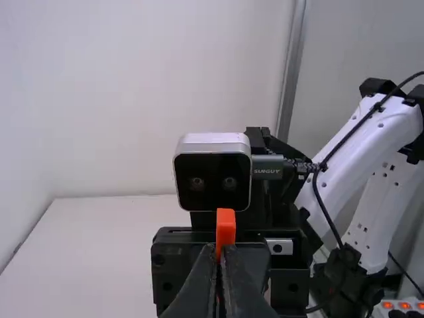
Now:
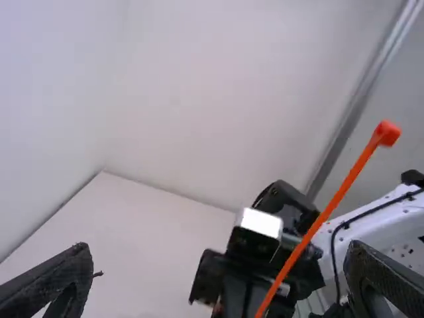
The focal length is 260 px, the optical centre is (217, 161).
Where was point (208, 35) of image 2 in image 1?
[111, 10]
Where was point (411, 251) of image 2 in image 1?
[392, 167]
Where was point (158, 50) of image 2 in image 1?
[61, 45]
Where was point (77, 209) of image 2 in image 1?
[35, 251]
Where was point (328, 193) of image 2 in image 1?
[295, 139]
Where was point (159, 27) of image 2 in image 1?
[51, 17]
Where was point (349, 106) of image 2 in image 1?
[287, 44]
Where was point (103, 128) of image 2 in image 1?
[34, 153]
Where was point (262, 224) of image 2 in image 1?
moved
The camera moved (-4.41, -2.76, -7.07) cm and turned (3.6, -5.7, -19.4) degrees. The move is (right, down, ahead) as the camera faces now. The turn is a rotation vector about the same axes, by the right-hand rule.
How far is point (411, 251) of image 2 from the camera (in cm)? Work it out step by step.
Same point in image 1: (392, 167)
Lens distortion: small
Corrected for the turn = (392, 167) rotated by (-3.6, 5.7, 19.4) degrees = (418, 252)
Disparity in x = 418 − 411 = 7 px, too small to triangulate
Depth by eye ≈ 40.0 cm
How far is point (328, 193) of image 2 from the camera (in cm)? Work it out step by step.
Same point in image 1: (295, 139)
Lens distortion: small
Corrected for the turn = (295, 139) rotated by (-3.6, 5.7, 19.4) degrees = (324, 187)
Disparity in y = 187 − 193 = -6 px, too small to triangulate
Depth by eye ≈ 97.2 cm
